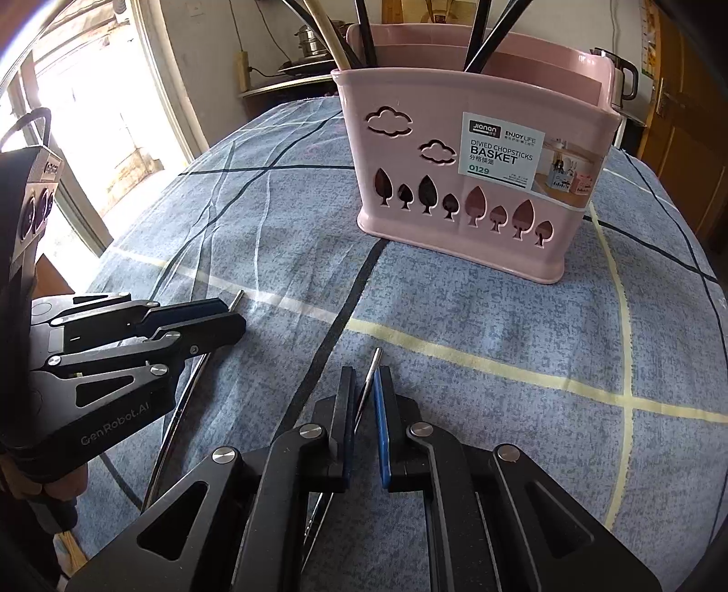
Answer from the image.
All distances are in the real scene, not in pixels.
Any idea how far the spot at pixel (x=303, y=273) is from the spot at pixel (x=250, y=224)? A rough figure will do. Spell it out. -> eight centimetres
need distance the spot at pixel (x=356, y=367) to the spot at pixel (x=296, y=438)
A rough figure will do. Spell it out. -> six centimetres
What depth would a depth sensor at the camera report for the spot at pixel (x=356, y=367)? A rough figure will do. Spell it out. -> thirteen centimetres
How far is the spot at pixel (x=423, y=278) from me, looking through this camera? A rough figure will do. Spell it out. -> fifteen centimetres
The spot at pixel (x=318, y=271) is how far from the camera? A rough figure will do. Spell it out. -> seventeen centimetres
